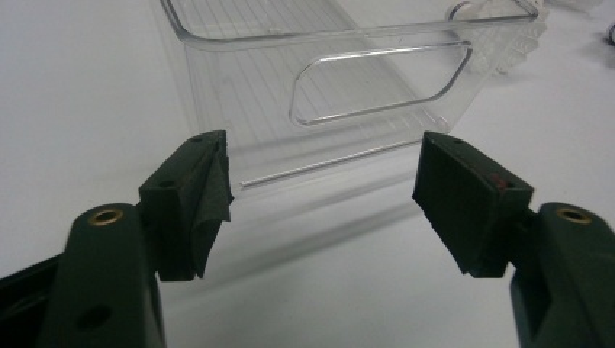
(1) what depth is the surface at column 345, row 144 at
Measure in millimeters. Roughly is fine. Answer in JSON.
Solution: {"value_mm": 187}
(2) I want the one farther from the camera, the surface at column 180, row 93 or the surface at column 106, row 134. Answer in JSON.
Solution: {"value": "surface at column 180, row 93"}
(3) depth from camera for the surface at column 64, row 90
Measure in millimeters. Roughly is fine. Answer in JSON.
Solution: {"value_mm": 177}
(4) Who is nearer to the camera, the surface at column 51, row 126 or the surface at column 409, row 131? Answer in JSON.
Solution: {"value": "surface at column 51, row 126"}
(5) Camera distance of the surface at column 26, row 113 (millimeters)? Roughly is fine. Answer in JSON.
Solution: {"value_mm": 163}
